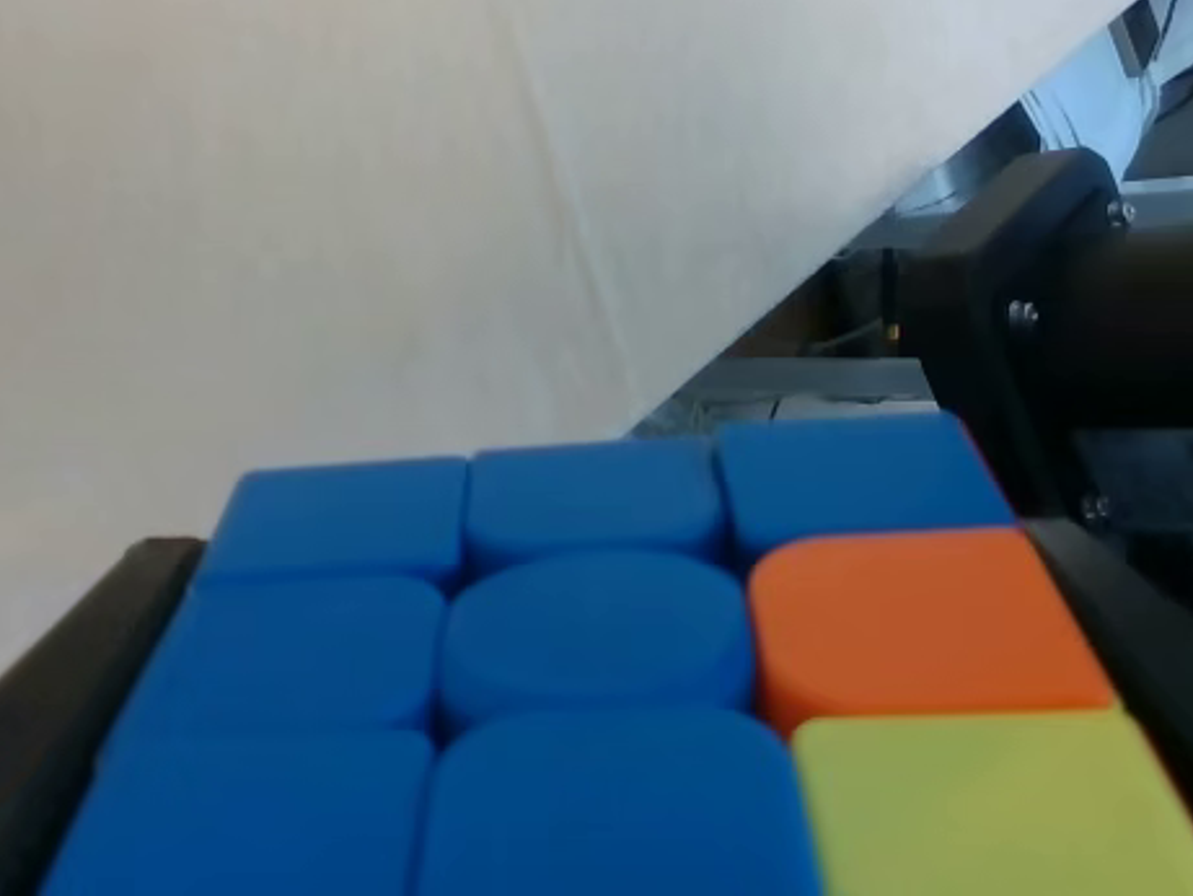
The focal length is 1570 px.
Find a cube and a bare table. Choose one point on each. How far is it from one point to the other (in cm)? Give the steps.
Cube: pixel (601, 666), depth: about 8.6 cm
Bare table: pixel (371, 42), depth: about 40.9 cm
Gap in the image plane: about 9.6 cm
Depth gap = 40.9 - 8.6 = 32.3 cm
Straight-line distance = sqrt(gap in the image plane^2 + depth gap^2) = sqrt(9.6^2 + 32.3^2) = 33.7 cm
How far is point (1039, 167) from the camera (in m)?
0.506
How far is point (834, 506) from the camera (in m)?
0.102
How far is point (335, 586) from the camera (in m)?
0.098
